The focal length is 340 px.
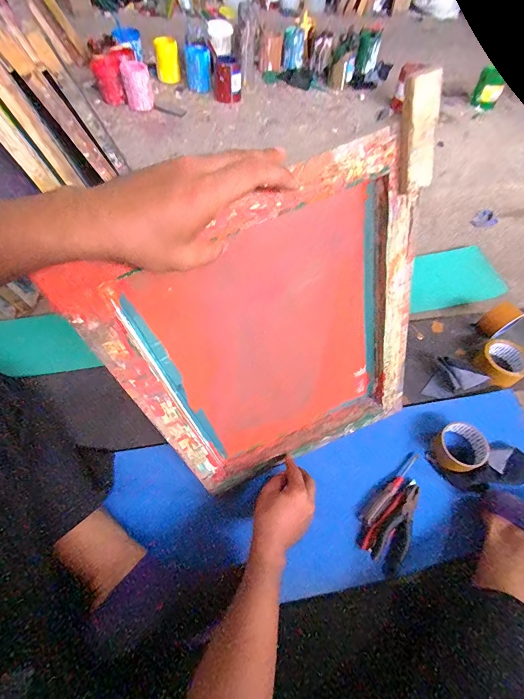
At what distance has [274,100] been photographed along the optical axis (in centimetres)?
144.1

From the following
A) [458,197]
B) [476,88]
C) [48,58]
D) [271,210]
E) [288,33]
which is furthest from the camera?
[288,33]

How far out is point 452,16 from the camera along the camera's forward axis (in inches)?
70.39

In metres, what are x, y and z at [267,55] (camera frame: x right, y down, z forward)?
(0.022, -1.274, 1.485)

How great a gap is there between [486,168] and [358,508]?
1201 mm

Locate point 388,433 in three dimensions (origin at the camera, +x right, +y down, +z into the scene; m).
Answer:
(0.249, 0.166, 0.677)

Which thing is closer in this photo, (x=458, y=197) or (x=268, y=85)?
(x=458, y=197)

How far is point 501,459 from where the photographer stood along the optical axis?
0.632 m

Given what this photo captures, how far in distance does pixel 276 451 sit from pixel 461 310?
0.585 meters

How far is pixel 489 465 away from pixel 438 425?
10.5cm

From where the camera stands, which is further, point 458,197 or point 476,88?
point 476,88

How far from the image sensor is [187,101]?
1426mm

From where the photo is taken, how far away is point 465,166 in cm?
117.1

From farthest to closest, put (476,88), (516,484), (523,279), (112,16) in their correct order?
(112,16)
(476,88)
(523,279)
(516,484)

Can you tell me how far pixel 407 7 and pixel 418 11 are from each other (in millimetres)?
67

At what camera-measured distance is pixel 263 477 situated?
59.2 cm

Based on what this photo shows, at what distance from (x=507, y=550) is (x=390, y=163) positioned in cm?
56.2

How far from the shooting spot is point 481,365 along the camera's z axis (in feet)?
2.360

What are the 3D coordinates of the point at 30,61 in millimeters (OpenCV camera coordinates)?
(-454, -566, 674)

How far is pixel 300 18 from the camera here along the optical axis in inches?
58.76

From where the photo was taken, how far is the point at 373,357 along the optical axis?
54.6 cm

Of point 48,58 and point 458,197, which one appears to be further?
point 458,197

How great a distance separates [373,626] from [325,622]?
2.63 inches
